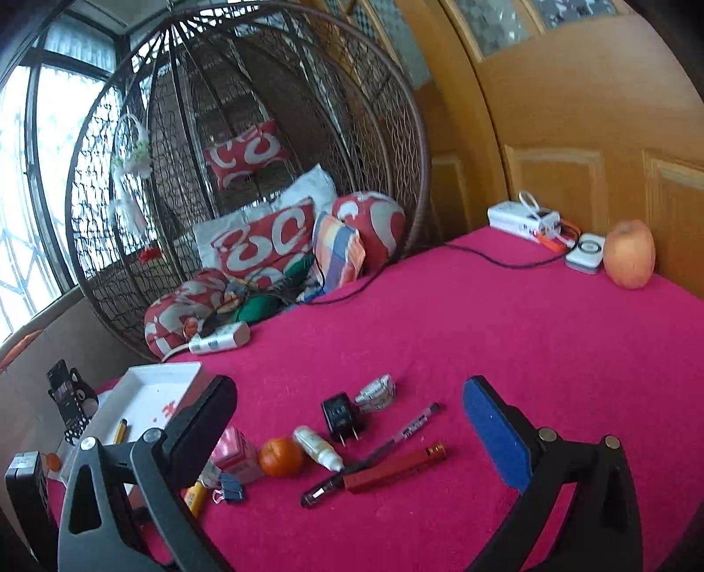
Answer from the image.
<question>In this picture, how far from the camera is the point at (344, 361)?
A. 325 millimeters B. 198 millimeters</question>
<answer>A</answer>
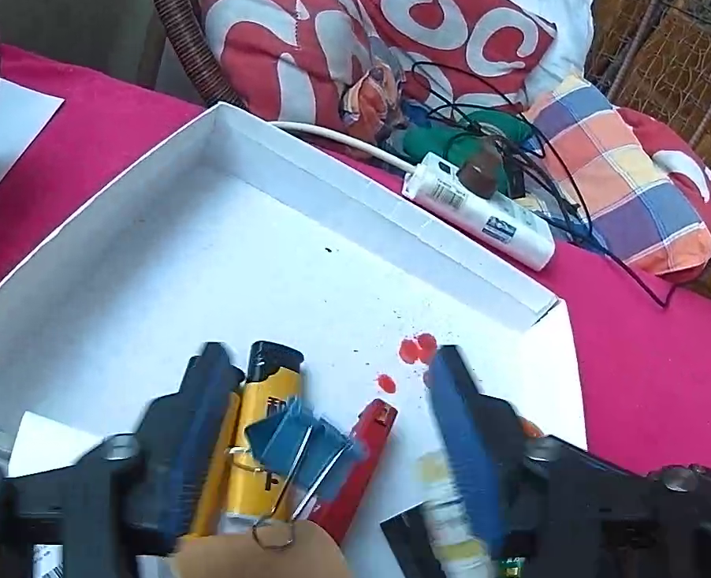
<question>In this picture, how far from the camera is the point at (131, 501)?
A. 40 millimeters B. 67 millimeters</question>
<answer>B</answer>
